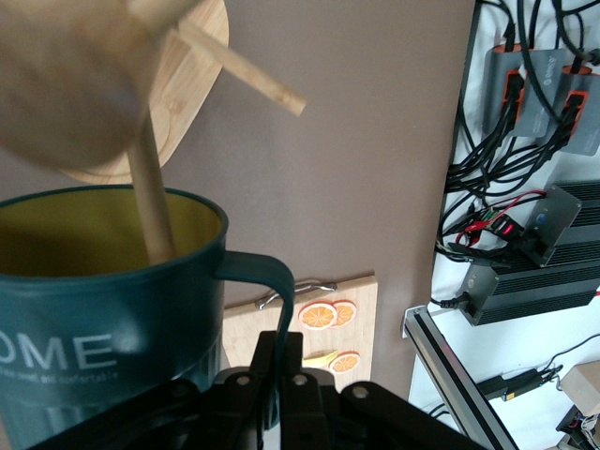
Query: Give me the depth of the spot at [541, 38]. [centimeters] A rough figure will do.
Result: 39 centimeters.
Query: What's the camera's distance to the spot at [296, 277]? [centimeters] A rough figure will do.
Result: Around 50 centimeters.
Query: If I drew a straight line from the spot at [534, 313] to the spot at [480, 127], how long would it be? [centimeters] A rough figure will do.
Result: Best guess: 39 centimeters.
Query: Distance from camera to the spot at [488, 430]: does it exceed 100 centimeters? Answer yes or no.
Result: no
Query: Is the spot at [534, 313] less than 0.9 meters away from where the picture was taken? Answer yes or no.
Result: yes
